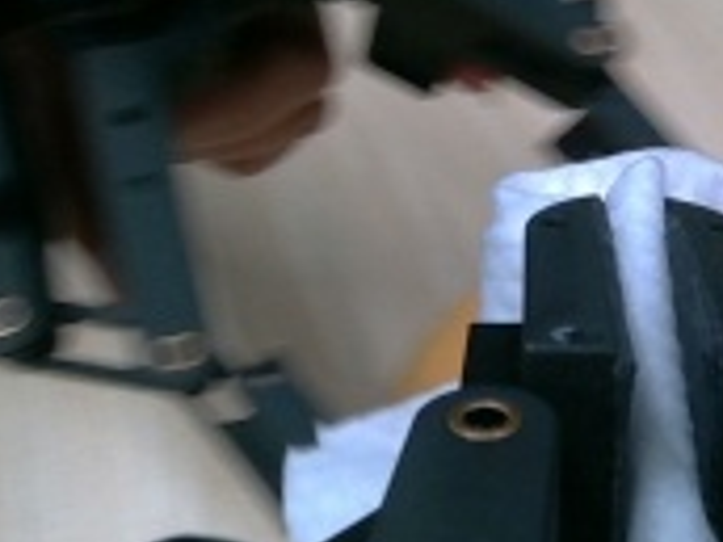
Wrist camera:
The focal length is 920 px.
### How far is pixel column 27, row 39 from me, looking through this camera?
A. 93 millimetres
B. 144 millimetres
B. 144 millimetres

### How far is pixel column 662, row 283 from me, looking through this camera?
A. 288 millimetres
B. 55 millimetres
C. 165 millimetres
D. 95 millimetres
D. 95 millimetres

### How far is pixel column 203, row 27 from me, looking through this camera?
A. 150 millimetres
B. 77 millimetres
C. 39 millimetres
A. 150 millimetres

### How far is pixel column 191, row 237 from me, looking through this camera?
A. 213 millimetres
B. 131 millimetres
B. 131 millimetres

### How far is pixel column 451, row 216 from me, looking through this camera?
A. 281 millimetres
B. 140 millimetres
A. 281 millimetres

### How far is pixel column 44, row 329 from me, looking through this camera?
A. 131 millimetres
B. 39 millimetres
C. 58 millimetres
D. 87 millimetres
A. 131 millimetres

